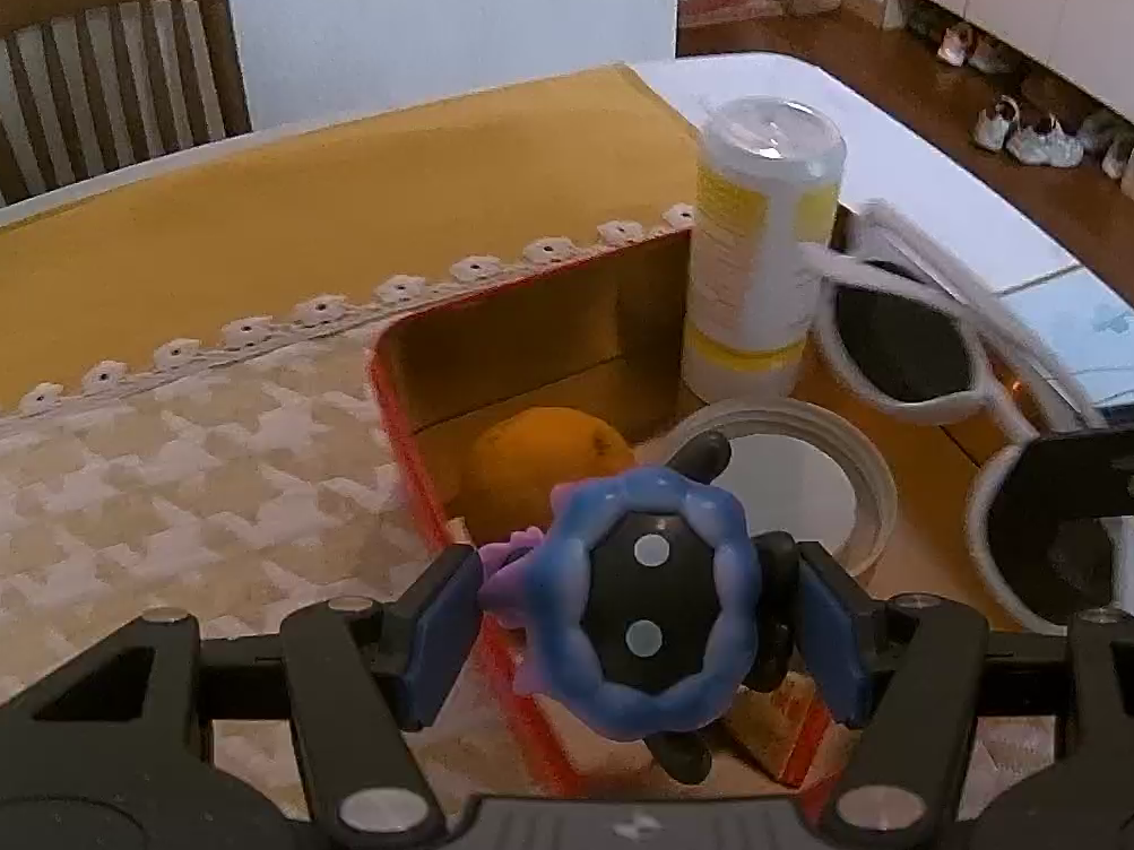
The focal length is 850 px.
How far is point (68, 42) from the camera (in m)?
0.864
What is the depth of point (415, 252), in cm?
38.3
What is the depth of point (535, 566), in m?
0.138
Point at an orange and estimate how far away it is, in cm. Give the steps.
Position in the image: (513, 465)
Edge pixels: (463, 515), (600, 420)
Apparent size = √((600 − 463)² + (515 − 420)²) = 167 px
Real size ≈ 4.7 cm
Depth = focal length × real size ÷ apparent size = 850 × 4.7 ÷ 167 = 23.9 cm
